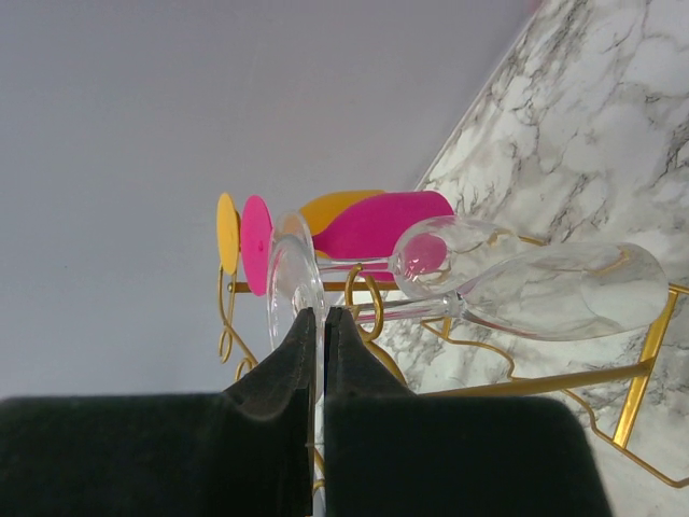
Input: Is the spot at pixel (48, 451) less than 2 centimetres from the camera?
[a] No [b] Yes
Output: a
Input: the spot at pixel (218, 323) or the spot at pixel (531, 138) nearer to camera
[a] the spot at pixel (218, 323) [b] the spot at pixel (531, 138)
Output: b
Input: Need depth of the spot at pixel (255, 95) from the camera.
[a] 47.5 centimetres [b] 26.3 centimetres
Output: a
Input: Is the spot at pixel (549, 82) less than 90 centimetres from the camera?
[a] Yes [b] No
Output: a
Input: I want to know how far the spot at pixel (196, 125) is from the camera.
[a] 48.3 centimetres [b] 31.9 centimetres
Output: a
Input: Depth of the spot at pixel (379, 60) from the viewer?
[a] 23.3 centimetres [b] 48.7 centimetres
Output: b
